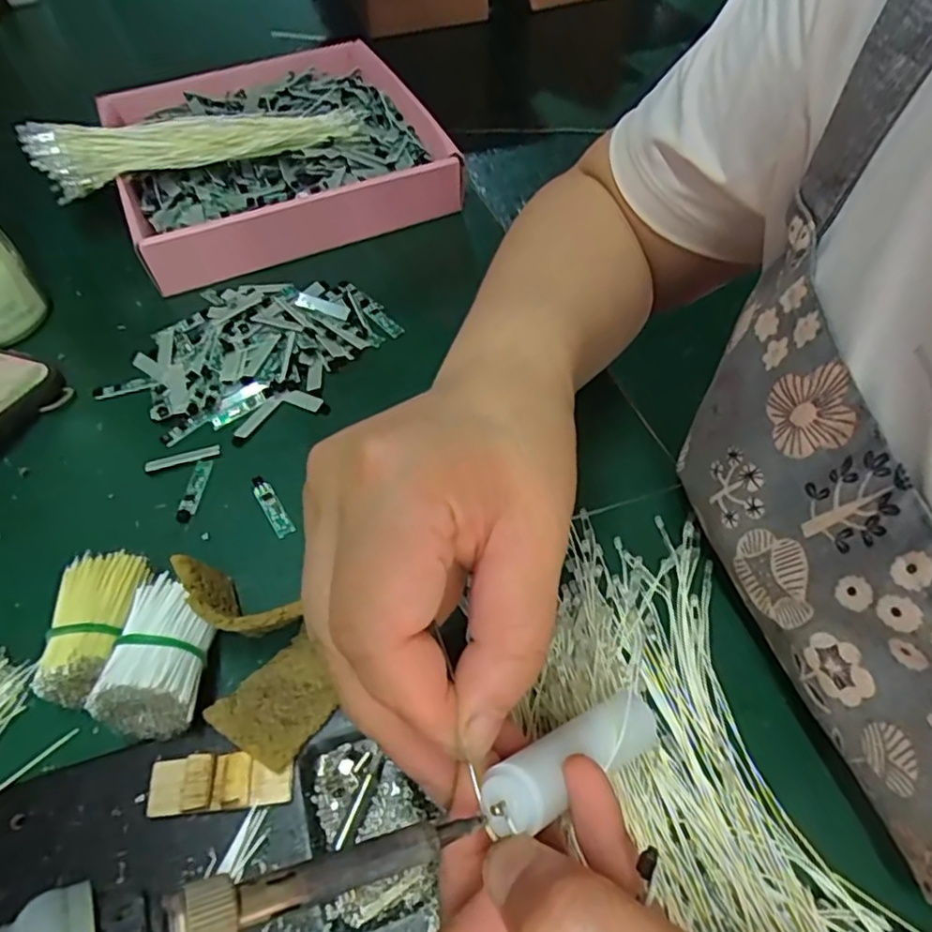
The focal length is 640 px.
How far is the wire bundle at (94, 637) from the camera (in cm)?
26.2
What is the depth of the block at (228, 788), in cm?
22.7
